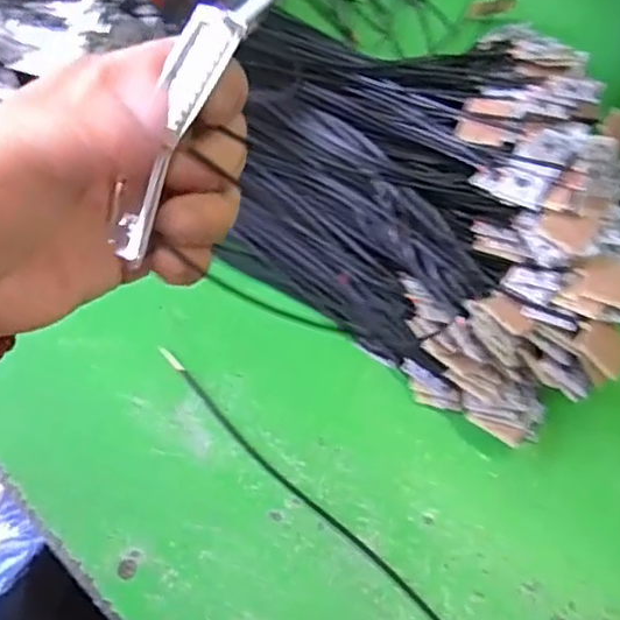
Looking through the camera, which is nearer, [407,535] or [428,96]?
[407,535]

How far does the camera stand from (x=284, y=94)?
48.6 centimetres

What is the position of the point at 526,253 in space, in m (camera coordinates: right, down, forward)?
(0.117, -0.031, 0.414)

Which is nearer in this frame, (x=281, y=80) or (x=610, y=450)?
(x=610, y=450)

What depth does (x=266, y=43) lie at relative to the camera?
509 mm

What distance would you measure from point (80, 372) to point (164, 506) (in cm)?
9.1

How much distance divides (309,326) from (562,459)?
0.503 ft

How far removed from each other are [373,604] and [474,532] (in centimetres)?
6.2

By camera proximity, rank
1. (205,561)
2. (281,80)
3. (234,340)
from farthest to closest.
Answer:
1. (281,80)
2. (234,340)
3. (205,561)

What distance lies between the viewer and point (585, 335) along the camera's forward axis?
390 millimetres

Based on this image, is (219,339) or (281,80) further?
(281,80)

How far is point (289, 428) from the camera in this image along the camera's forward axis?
0.41 metres

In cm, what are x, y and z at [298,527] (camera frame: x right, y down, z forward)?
(-0.6, 11.0, 38.9)

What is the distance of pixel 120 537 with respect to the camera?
0.39 m

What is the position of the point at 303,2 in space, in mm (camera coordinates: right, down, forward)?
(-5, -227, 547)

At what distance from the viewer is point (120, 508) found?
0.39 meters

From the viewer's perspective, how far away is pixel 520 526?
393mm

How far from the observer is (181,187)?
22.9 centimetres

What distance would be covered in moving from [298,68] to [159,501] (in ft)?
0.95

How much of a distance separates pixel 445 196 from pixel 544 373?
11.7 cm

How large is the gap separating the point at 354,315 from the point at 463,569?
5.67 inches

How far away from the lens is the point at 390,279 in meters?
0.43

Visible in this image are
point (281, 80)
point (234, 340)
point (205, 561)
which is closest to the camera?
point (205, 561)
